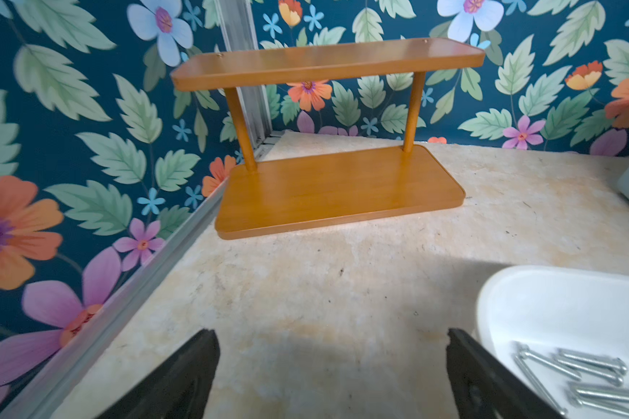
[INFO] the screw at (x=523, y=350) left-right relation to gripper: right
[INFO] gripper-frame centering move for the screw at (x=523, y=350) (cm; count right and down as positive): [13.9, 8.4]
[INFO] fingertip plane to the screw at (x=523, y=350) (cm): 5.1
